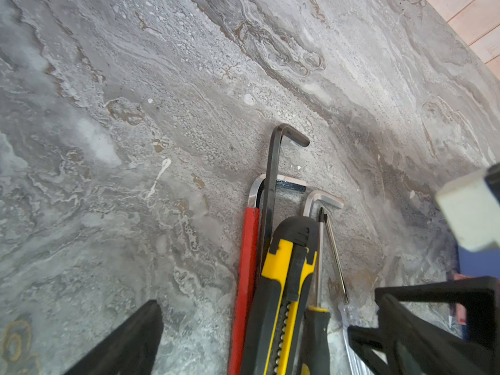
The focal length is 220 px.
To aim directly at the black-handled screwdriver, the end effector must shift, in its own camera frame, down.
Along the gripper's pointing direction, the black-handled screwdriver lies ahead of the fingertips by 27 mm.
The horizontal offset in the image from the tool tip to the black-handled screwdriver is 33 mm to the right.
